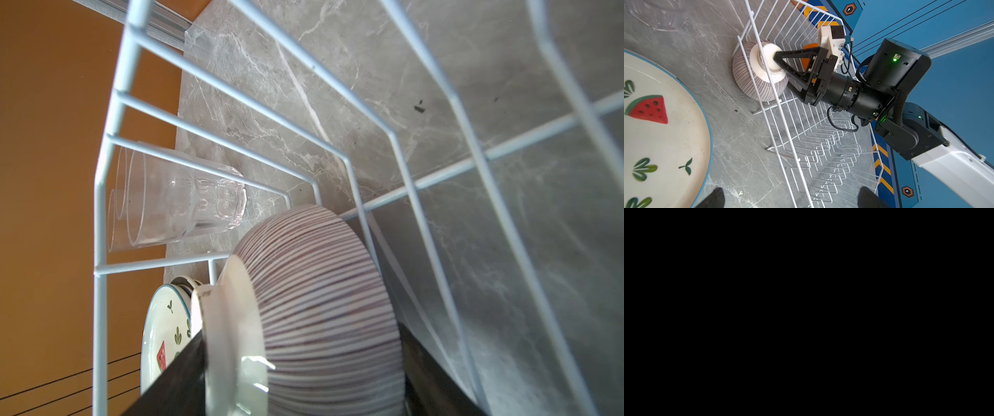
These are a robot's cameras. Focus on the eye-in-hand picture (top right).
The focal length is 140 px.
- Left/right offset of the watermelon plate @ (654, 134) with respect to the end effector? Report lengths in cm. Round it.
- My estimate is 16 cm left.
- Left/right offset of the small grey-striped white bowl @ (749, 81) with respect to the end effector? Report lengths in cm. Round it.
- My estimate is 7 cm left.
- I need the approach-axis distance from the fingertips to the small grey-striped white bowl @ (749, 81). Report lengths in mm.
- 186 mm from the fingertips.
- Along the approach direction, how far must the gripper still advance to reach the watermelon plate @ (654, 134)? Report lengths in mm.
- Approx. 73 mm.
